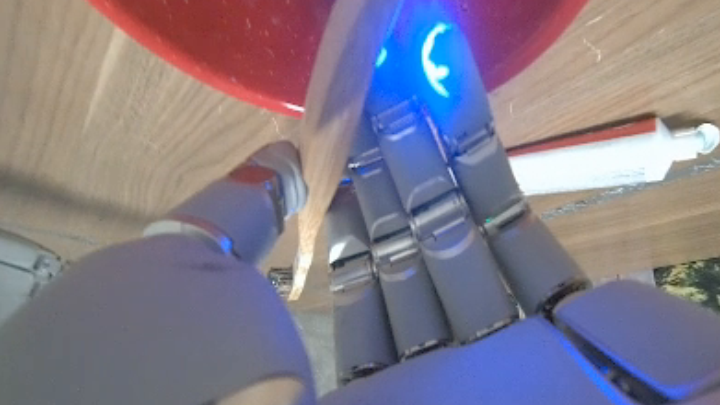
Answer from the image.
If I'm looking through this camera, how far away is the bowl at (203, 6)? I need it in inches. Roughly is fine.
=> About 7 inches.
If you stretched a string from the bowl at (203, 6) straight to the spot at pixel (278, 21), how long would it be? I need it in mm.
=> Close to 26 millimetres.
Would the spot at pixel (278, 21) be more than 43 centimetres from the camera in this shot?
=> No
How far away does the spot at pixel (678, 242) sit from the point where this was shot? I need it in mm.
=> Somewhere near 431 millimetres.
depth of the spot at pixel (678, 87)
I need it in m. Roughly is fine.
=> It's 0.23 metres away.
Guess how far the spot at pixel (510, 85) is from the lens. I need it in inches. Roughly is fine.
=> Looks like 10 inches.
